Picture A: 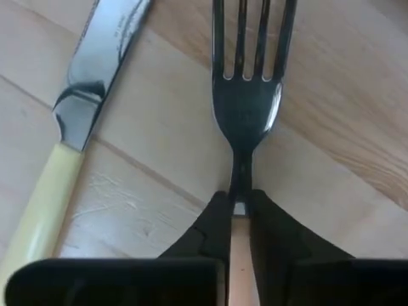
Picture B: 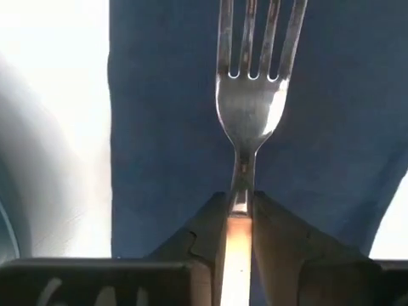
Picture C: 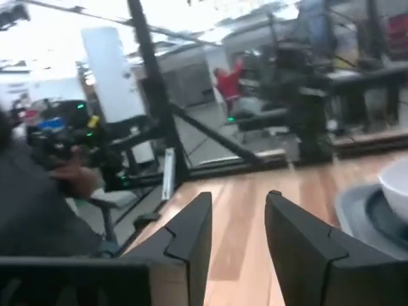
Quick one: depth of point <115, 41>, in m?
3.602
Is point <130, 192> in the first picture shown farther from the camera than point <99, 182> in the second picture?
No.
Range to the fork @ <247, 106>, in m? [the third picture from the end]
0.079
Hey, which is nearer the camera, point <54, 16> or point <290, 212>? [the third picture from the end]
point <54, 16>
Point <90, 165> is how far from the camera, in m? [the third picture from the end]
0.091
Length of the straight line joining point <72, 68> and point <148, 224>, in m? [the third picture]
3.438
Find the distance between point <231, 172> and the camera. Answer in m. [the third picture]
0.767
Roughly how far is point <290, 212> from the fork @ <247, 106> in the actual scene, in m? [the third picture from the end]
0.041
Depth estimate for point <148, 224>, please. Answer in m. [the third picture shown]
0.602
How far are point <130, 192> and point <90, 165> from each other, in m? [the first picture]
0.016
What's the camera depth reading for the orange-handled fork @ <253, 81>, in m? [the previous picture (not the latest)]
0.099
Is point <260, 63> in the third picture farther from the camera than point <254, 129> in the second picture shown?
Yes.
